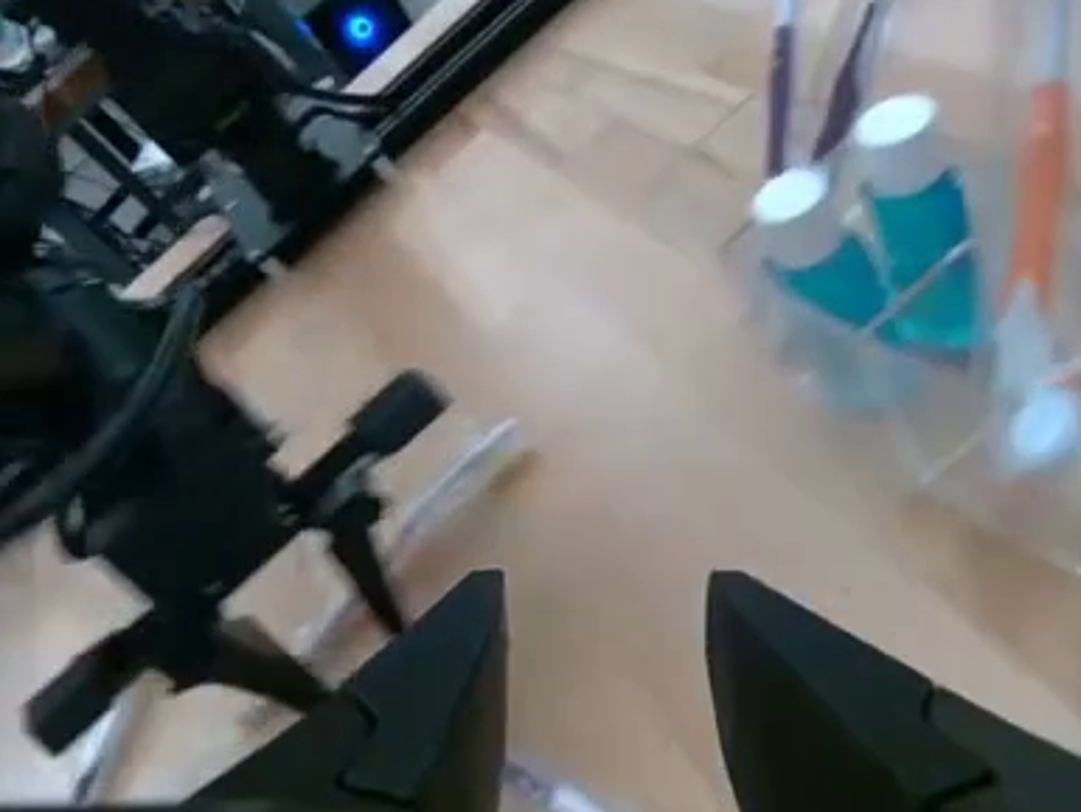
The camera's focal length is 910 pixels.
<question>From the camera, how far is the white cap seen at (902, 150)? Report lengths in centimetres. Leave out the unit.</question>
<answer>26.2</answer>
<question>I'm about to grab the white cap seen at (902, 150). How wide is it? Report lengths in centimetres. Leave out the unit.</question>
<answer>2.4</answer>
